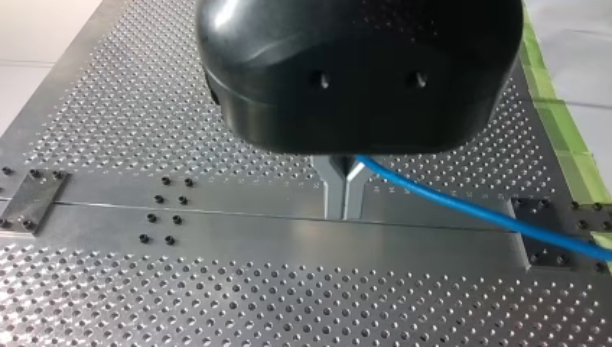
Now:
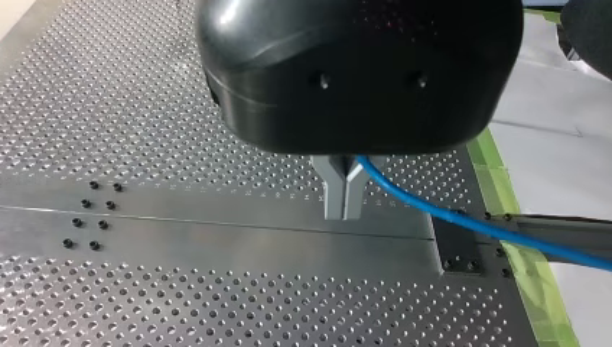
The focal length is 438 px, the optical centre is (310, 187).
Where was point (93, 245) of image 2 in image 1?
[168, 240]
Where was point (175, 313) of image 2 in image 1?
[251, 307]
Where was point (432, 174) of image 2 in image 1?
[510, 161]
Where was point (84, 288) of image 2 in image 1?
[162, 282]
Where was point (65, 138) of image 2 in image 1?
[135, 135]
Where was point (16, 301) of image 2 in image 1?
[98, 295]
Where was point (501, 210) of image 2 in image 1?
[589, 199]
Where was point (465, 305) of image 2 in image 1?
[556, 302]
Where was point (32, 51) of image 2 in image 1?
[99, 52]
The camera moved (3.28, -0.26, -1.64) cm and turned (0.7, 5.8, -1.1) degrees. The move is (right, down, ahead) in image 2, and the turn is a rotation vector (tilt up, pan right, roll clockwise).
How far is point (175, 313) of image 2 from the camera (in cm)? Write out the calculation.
In image 1: (251, 307)
Lens distortion: small
Without the rotation = (251, 307) rotated by (-0.7, -5.8, 1.1) degrees = (202, 314)
Disparity in x = 202 - 175 = 27 px
Pixels from centre = 202 - 310 = -108 px
Depth = (focal length * move right - pixels from centre * move ahead) / disparity = (438 * 3.28 - (-108) * (-1.64)) / 27 = (1436.64 - 177.12) / 27 = 1259.52 / 27 = 46.6 cm
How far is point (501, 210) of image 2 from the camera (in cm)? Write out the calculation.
In image 1: (589, 199)
Lens distortion: small
Without the rotation = (589, 199) rotated by (-0.7, -5.8, 1.1) degrees = (530, 208)
Disparity in x = 530 - 501 = 29 px
Pixels from centre = 530 - 310 = 220 px
Depth = (focal length * move right - pixels from centre * move ahead) / disparity = (438 * 3.28 - 220 * (-1.64)) / 29 = (1436.64 - (-360.8)) / 29 = 1797.44 / 29 = 62.0 cm
